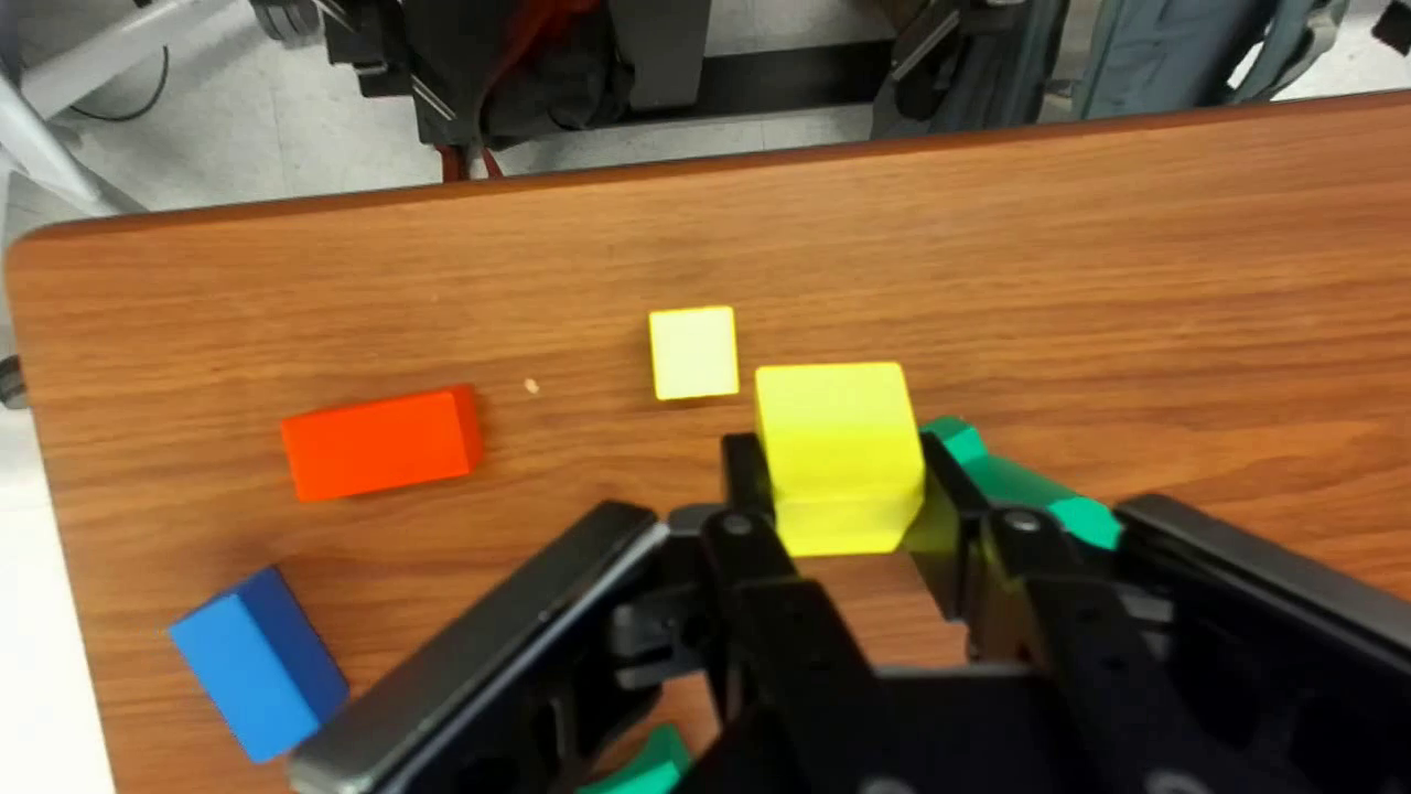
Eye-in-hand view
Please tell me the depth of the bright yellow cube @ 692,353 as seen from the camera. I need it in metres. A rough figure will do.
0.28m
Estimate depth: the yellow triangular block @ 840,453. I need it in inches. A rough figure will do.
6in
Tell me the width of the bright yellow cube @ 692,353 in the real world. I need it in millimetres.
31mm
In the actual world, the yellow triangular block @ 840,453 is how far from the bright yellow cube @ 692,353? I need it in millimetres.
134mm
